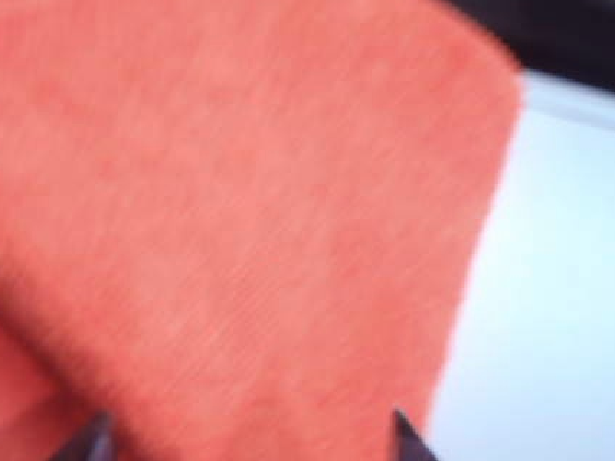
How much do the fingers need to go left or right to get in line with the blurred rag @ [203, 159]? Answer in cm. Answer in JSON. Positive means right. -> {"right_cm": -1.8}
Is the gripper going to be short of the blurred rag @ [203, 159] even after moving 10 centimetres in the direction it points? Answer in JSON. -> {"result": false}
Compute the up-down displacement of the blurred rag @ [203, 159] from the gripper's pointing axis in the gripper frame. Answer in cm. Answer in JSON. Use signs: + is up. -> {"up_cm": 0.8}
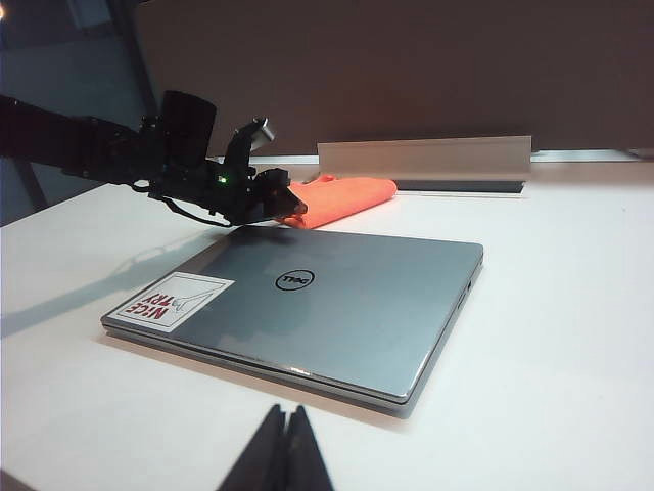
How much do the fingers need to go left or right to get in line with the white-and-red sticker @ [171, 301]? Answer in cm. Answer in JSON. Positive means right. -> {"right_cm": -15.8}
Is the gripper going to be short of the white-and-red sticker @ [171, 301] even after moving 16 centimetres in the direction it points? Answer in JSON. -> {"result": true}
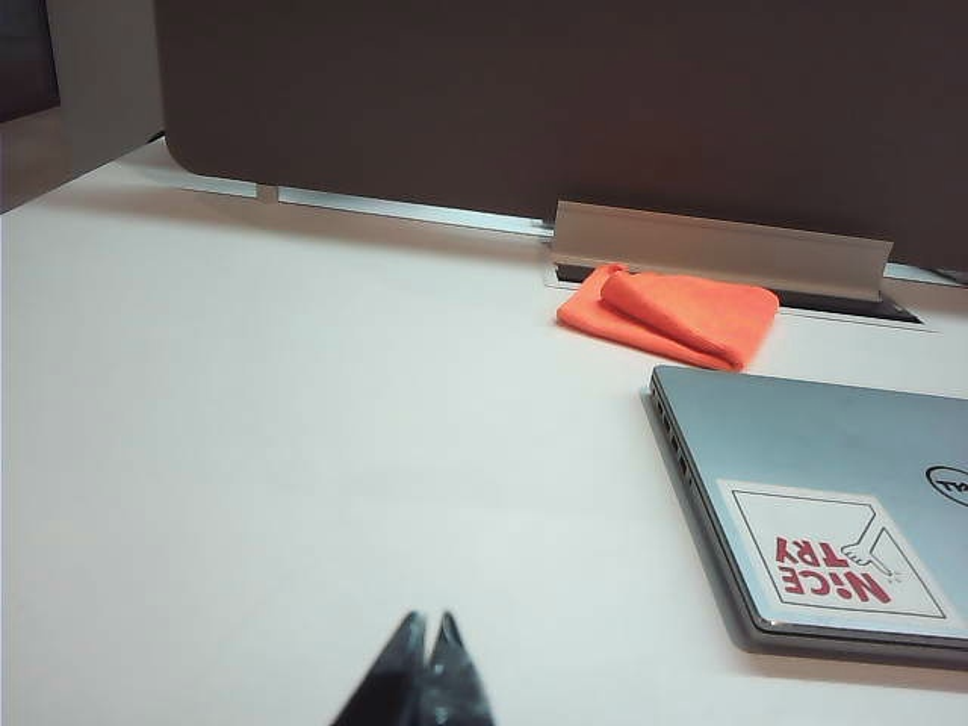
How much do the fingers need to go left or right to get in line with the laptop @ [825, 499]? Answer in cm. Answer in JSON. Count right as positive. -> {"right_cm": 18.5}
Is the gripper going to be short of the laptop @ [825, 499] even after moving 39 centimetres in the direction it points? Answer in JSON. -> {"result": false}
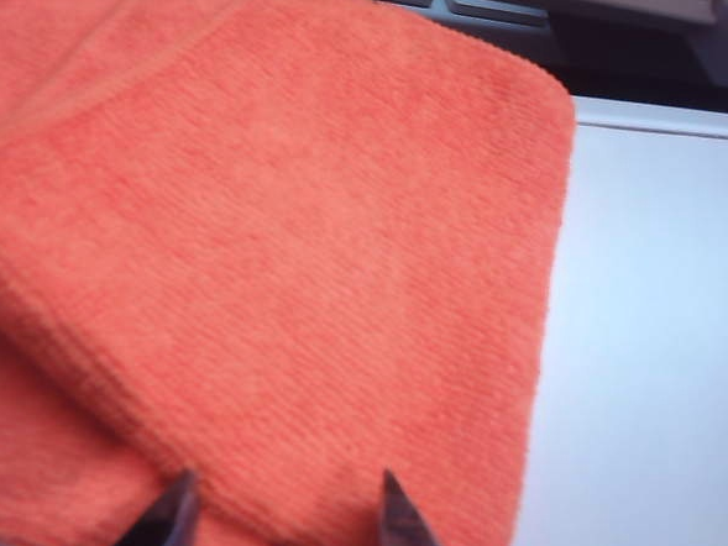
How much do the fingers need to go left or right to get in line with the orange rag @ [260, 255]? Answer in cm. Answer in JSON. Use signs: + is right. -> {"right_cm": -1.1}
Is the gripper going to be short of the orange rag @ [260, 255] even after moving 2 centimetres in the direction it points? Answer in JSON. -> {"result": true}
